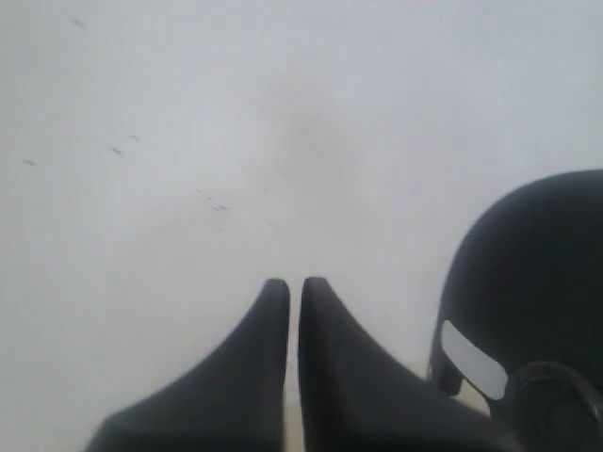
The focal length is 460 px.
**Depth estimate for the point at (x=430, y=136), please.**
58.7 centimeters

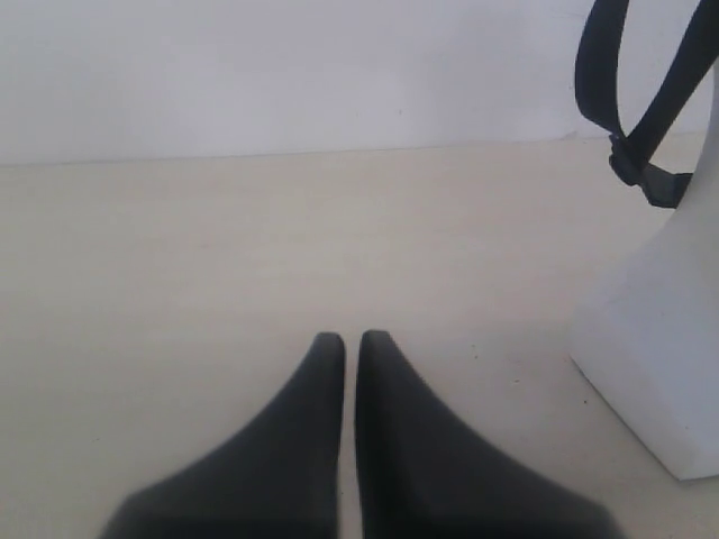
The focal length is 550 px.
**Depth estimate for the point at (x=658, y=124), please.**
21.5 centimeters

